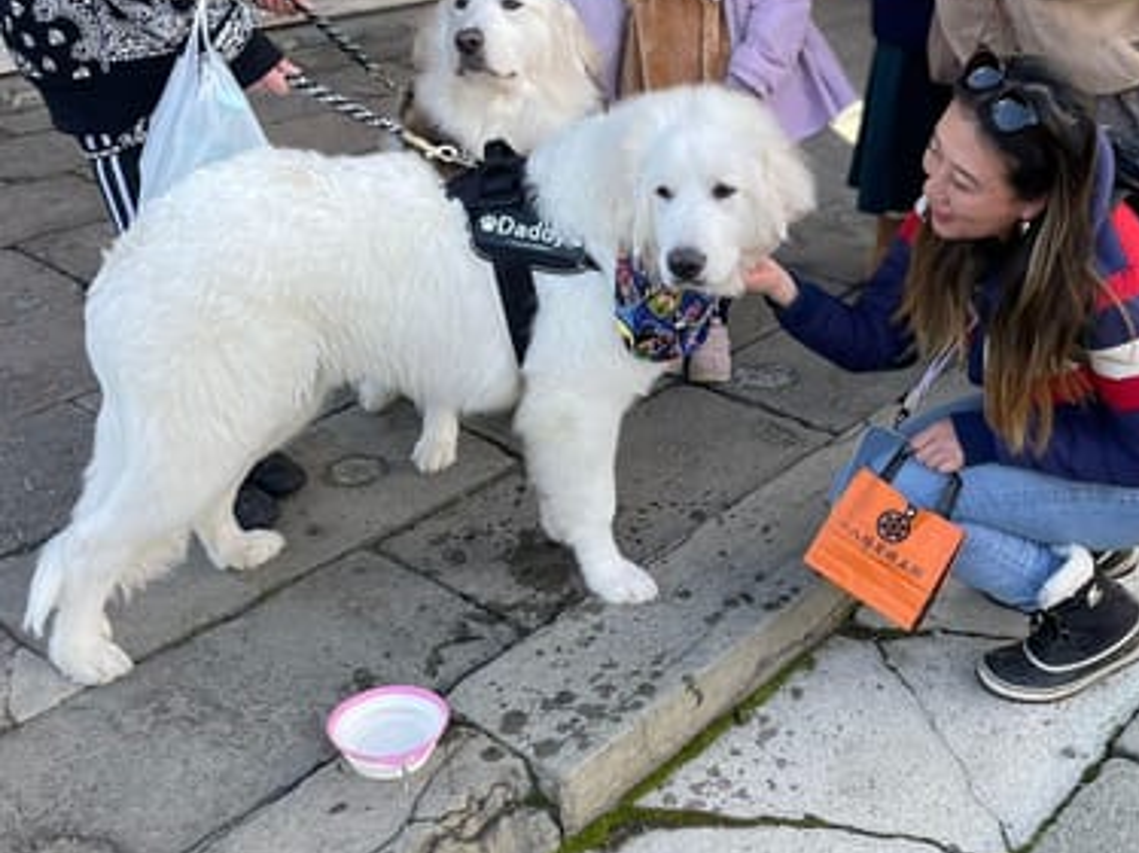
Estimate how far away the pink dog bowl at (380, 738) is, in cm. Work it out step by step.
Endpoints: (325, 728), (448, 728)
Physical size ≈ 23.7 cm
Apparent size = 448 - 325 = 123 px
Focal length ≈ 1370 px
Depth = focal length · physical size / apparent size = 1370 · 23.7 / 123 = 264.0 cm
